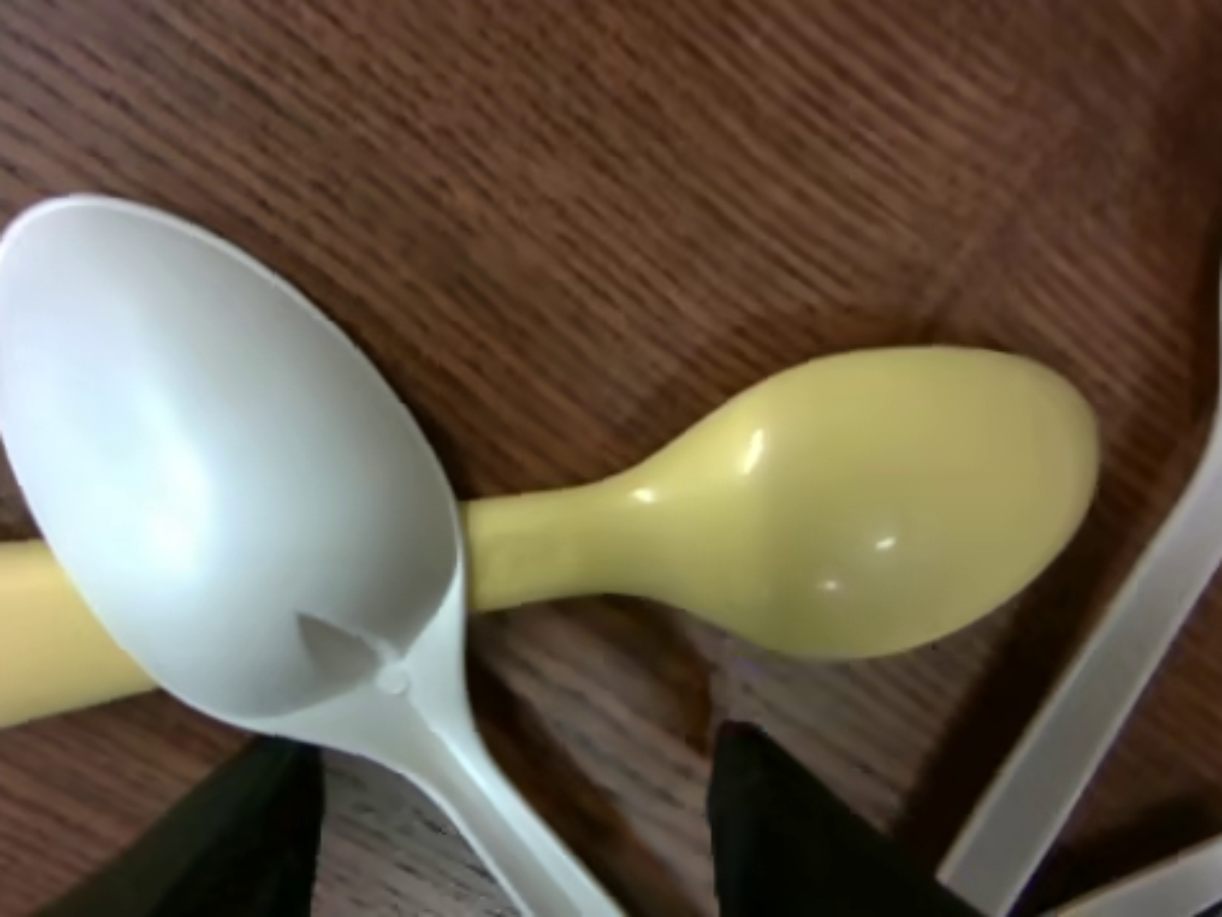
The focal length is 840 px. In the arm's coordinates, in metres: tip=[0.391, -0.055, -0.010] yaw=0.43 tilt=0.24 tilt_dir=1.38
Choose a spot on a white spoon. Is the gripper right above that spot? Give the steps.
White spoon: pixel (240, 494)
Spot straight below the gripper: (512, 757)
Error right in the picture ≈ -0.026 m
Error up in the picture ≈ 0.034 m
Picture right, in the arm's axes = (cos(yaw), sin(yaw)) = (cos(0.43), sin(0.43)) = (0.909, 0.417)
Picture up, in the arm's axes = (-sin(yaw), cos(yaw)) = (-0.417, 0.909)
Move = error right × picture right + error up × picture up = -0.026 × (0.909, 0.417) + 0.034 × (-0.417, 0.909) = (-0.038, 0.020) m
Target = tip + move = (0.391, -0.055) + (-0.038, 0.020) = (0.353, -0.035) m
Distance to move = √((-0.038)² + 0.020²) = 0.043 m
Lined up (within 0.02 m)? 0.043 ≥ 0.02, so no
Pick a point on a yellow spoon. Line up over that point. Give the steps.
Yellow spoon: pixel (848, 515)
Spot straight below the gripper: (512, 757)
Error right in the picture ≈ 0.033 m
Error up in the picture ≈ 0.030 m
Picture right, in the arm's axes = (cos(yaw), sin(yaw)) = (cos(0.43), sin(0.43)) = (0.909, 0.417)
Picture up, in the arm's axes = (-sin(yaw), cos(yaw)) = (-0.417, 0.909)
Move = error right × picture right + error up × picture up = 0.033 × (0.909, 0.417) + 0.030 × (-0.417, 0.909) = (0.017, 0.041) m
Target = tip + move = (0.391, -0.055) + (0.017, 0.041) = (0.408, -0.014) m
Distance to move = √(0.017² + 0.041²) = 0.044 m
Already lined up (within 0.02 m)? 0.044 ≥ 0.02, so no
